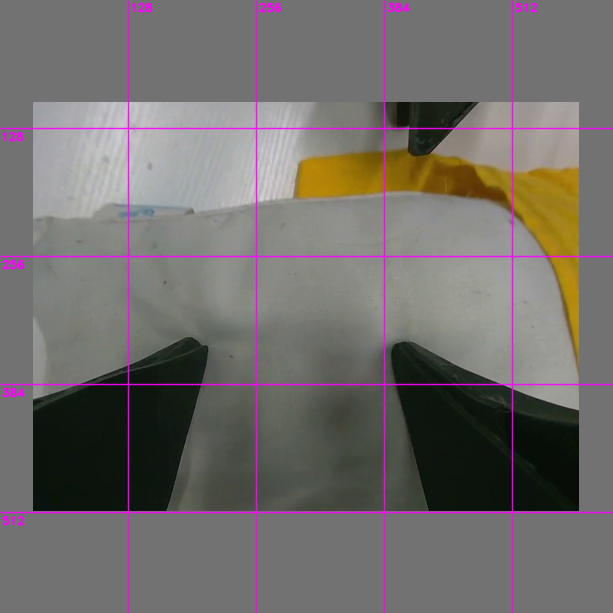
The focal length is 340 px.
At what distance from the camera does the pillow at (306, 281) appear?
5.9 inches

